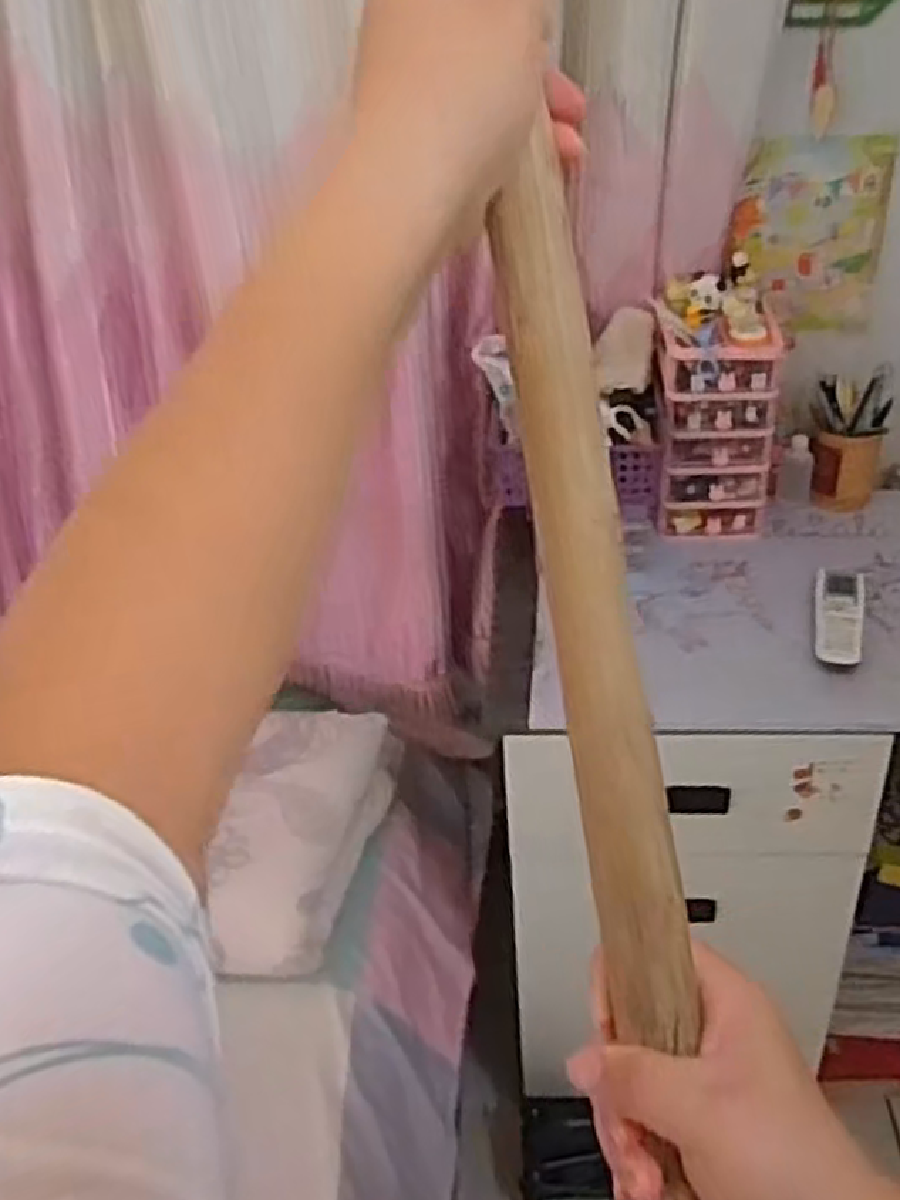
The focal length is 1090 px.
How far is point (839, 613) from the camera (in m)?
1.278
